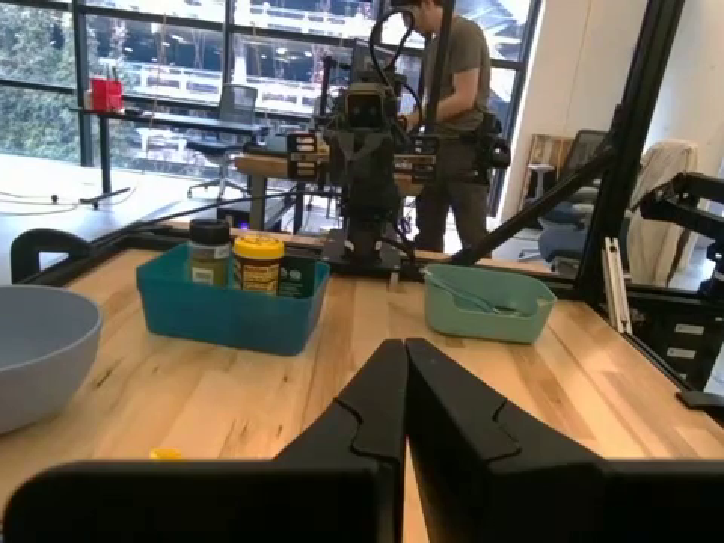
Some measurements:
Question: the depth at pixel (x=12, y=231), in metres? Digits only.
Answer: 3.27

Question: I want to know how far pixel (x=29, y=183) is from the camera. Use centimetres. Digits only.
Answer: 422

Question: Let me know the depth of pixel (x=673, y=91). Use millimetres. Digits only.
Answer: 3515

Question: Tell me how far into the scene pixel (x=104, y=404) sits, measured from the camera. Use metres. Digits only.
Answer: 0.39

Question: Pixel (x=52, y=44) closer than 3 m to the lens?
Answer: no

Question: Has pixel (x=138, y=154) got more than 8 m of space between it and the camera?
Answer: no

